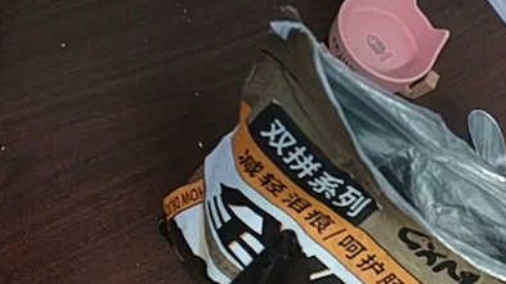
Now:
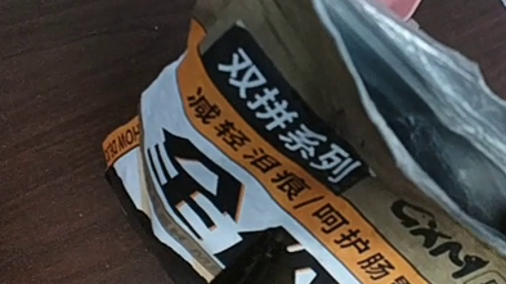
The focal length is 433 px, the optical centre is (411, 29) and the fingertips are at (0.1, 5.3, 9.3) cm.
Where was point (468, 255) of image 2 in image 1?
[462, 271]
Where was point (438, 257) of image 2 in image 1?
[439, 273]
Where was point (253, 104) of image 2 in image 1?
[287, 159]
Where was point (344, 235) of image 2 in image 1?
[364, 260]
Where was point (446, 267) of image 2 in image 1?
[447, 282]
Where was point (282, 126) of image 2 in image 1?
[310, 174]
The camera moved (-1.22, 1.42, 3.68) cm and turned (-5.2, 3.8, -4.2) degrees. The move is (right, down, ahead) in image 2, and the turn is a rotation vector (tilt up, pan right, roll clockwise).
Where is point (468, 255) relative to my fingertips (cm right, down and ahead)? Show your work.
In image 1: (462, 271)
Lens distortion: noticeable, but triangulation still works here
Without the rotation = (462, 271) rotated by (5.2, -3.8, 4.2) degrees = (416, 223)
Shift in x = 416 - 468 = -52 px
Pixels from centre = 416 - 411 = 5 px
Depth = (focal length * move right - pixels from centre * move ahead) / shift = (433 * (-1.22) - 5 * 3.68) / (-52) = (-528.26 - 18.4) / (-52) = -546.66 / (-52) = 10.5 cm
Right of the camera ≈ 1.5 cm
Down from the camera ≈ 6.1 cm
Offset = (right, down, depth) - fingertips = (1.5, 6.1, 10.5) - (0.1, 5.3, 9.3) = (1.4, 0.8, 1.2) cm
Between the fingers? maybe
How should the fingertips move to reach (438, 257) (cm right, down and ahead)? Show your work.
In image 1: (439, 273)
Lens distortion: noticeable, but triangulation still works here
Without the rotation = (439, 273) rotated by (5.2, -3.8, 4.2) degrees = (394, 224)
Shift in x = 394 - 438 = -44 px
Pixels from centre = 394 - 411 = -17 px
Depth = (focal length * move right - pixels from centre * move ahead) / shift = (433 * (-1.22) - (-17) * 3.68) / (-44) = (-528.26 - (-62.56)) / (-44) = -465.7 / (-44) = 10.6 cm
Right of the camera ≈ 0.7 cm
Down from the camera ≈ 6.2 cm
Offset = (right, down, depth) - fingertips = (0.7, 6.2, 10.6) - (0.1, 5.3, 9.3) = (0.6, 0.9, 1.3) cm
Between the fingers? maybe
